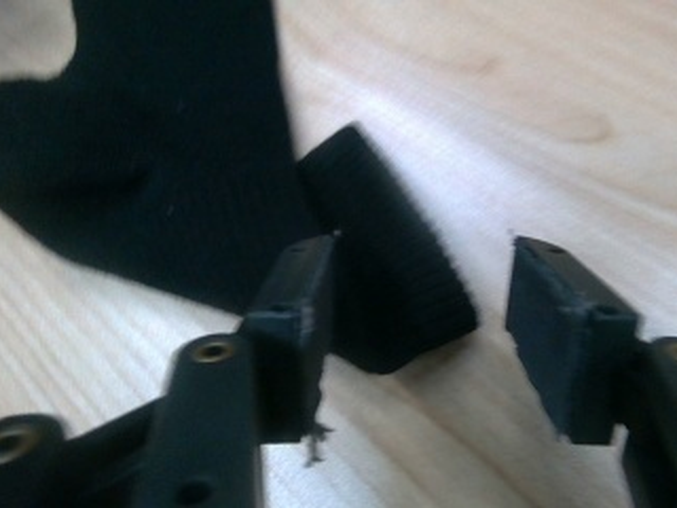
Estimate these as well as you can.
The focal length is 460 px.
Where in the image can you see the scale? I don't see the scale anywhere in the frame.
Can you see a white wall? no
